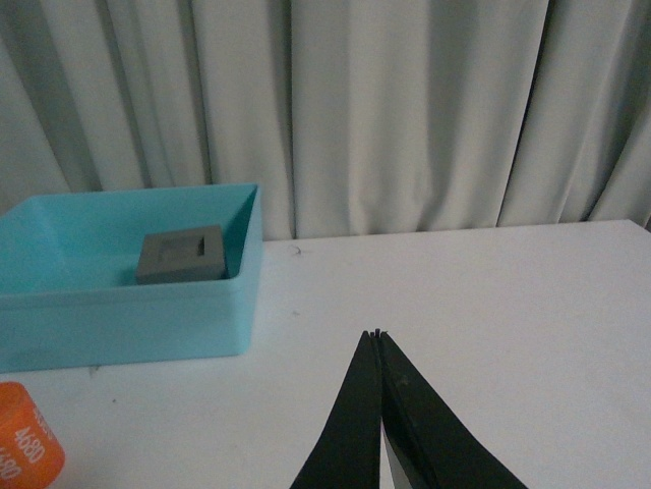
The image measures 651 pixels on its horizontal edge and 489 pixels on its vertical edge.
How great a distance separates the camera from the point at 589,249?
576 millimetres

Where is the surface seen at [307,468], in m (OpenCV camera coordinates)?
(-0.003, 0.033, 0.061)

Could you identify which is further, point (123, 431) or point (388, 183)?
point (388, 183)

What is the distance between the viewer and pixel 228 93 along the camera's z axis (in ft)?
1.641

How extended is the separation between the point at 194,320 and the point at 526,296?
38.4cm

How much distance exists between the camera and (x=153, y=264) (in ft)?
1.406

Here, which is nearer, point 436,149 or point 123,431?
point 123,431

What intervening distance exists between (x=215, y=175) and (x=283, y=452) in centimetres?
37.4

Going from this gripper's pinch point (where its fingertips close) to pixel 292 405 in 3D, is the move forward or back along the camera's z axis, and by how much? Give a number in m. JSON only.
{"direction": "forward", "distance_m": 0.269}

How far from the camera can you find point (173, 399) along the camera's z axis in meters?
0.379

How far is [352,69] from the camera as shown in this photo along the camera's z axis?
0.488m

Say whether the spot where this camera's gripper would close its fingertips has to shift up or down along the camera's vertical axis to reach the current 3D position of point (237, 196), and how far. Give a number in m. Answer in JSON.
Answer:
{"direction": "up", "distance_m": 0.096}

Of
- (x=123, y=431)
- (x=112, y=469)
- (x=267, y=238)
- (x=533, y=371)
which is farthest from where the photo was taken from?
(x=267, y=238)

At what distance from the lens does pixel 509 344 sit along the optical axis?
1.396ft

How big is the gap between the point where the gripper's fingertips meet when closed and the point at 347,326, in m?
0.363

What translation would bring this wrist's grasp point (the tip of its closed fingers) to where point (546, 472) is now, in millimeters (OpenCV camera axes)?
(163, 150, 210)

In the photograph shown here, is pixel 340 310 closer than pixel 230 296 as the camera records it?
No

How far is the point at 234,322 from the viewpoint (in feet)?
1.289

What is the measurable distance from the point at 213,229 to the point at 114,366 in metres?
0.181

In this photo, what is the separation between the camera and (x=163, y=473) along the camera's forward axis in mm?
319

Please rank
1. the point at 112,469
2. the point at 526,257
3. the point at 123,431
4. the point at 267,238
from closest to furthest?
the point at 112,469, the point at 123,431, the point at 526,257, the point at 267,238

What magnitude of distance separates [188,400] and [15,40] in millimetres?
470

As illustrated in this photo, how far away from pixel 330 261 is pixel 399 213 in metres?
0.136

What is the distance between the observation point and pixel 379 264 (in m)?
0.560

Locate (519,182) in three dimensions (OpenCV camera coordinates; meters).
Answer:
(0.287, -0.099, 0.598)

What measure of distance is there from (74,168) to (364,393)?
2.019ft

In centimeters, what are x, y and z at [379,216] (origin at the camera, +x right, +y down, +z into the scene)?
(8.3, -5.1, 62.3)
